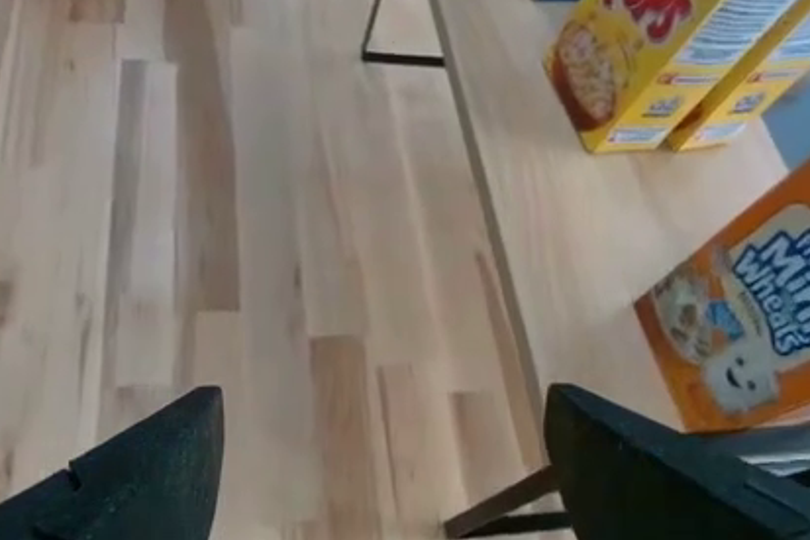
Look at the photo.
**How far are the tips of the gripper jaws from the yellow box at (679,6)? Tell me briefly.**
Looks like 0.268 m.

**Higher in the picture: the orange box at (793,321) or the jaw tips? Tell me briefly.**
In the picture, the orange box at (793,321) appears higher than the jaw tips.

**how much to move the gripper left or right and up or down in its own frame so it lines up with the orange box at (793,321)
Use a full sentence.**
The gripper should go 0.152 m to the right and 0.029 m down.

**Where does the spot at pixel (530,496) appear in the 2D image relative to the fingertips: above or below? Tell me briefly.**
In the 2D image, the spot at pixel (530,496) is below the fingertips.

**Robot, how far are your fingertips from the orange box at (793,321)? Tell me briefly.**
That's about 0.189 m.

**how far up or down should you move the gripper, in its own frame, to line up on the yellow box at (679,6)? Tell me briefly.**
It's 0.079 m up.

